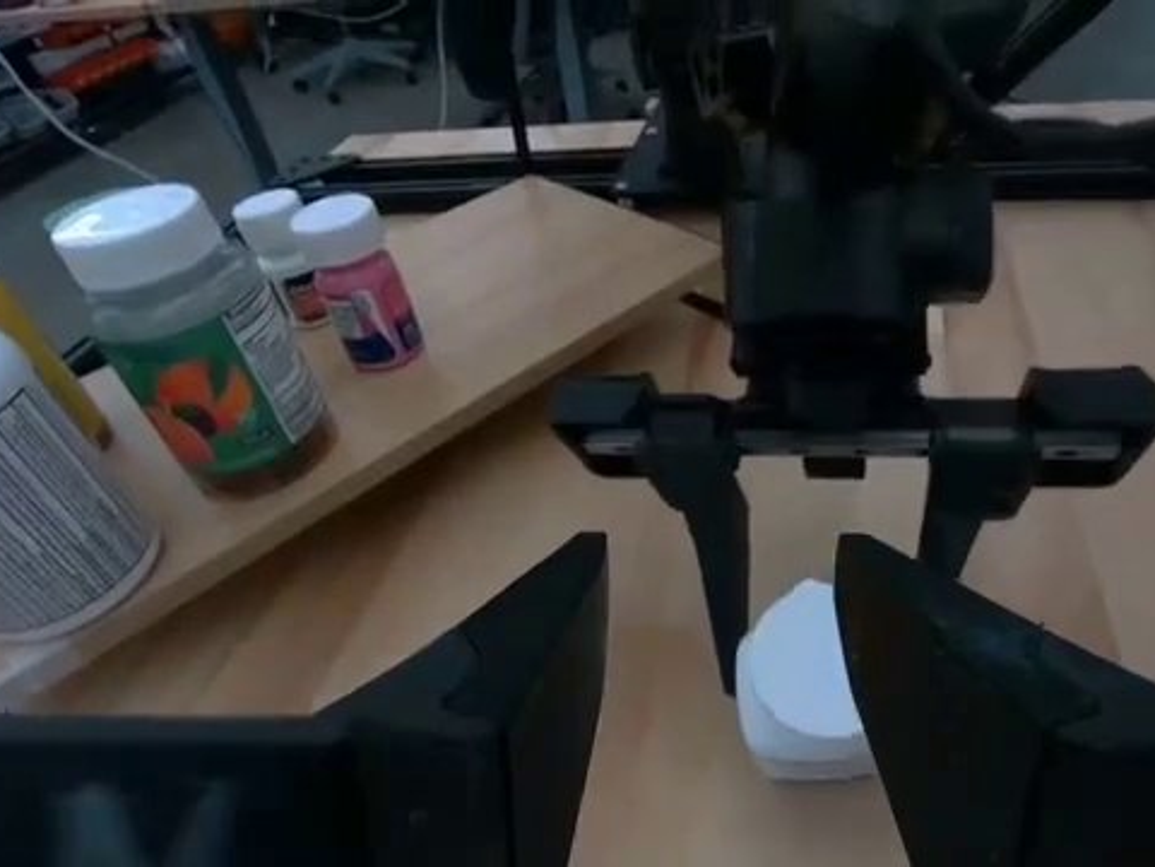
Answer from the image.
What is the maximum extent of the bottle at x=191, y=326?
A: 6 centimeters
B: 12 centimeters
B: 12 centimeters
Depth to the white cap at x=133, y=239, please.
A: 15 centimeters
B: 25 centimeters
B: 25 centimeters
What's the distance from my viewpoint to the bottle at x=191, y=326?
A: 27 centimeters
B: 18 centimeters
C: 13 centimeters
A: 27 centimeters
